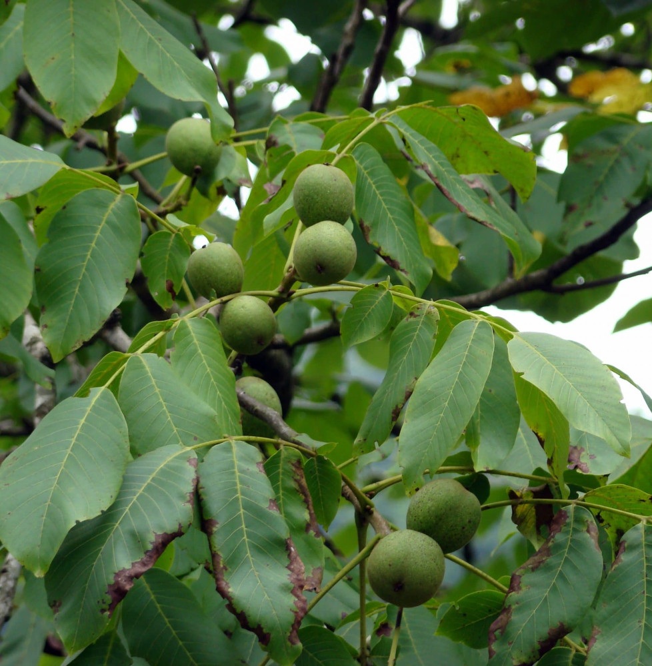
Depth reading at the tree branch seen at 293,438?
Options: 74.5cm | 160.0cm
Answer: 74.5cm
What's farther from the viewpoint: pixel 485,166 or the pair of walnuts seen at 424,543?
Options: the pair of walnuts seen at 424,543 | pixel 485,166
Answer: pixel 485,166
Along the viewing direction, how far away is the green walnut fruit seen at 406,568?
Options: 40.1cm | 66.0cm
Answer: 66.0cm
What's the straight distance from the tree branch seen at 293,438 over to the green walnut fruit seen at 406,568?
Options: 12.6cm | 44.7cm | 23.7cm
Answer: 12.6cm
